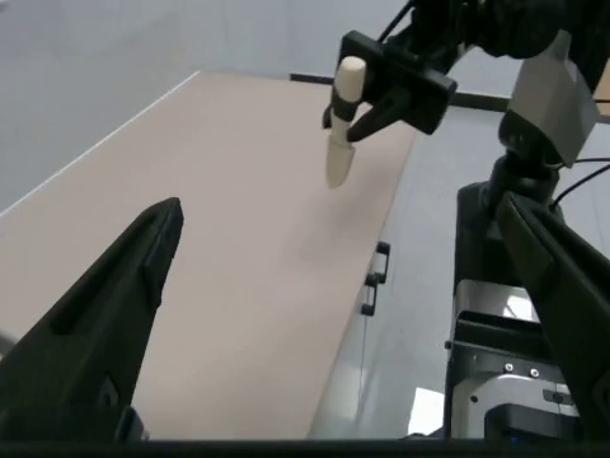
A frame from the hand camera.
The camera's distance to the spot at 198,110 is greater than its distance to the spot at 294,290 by 0.419 m.
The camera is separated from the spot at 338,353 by 0.461 m.
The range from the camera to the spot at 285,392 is 0.429 m.
